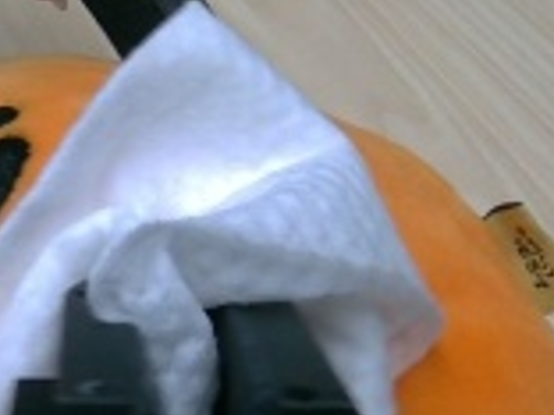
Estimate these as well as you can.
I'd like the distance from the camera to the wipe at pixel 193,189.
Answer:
3.7 in
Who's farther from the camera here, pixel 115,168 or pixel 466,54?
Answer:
pixel 466,54
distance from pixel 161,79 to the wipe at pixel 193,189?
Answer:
0.6 in
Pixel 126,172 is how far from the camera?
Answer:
3.7 in
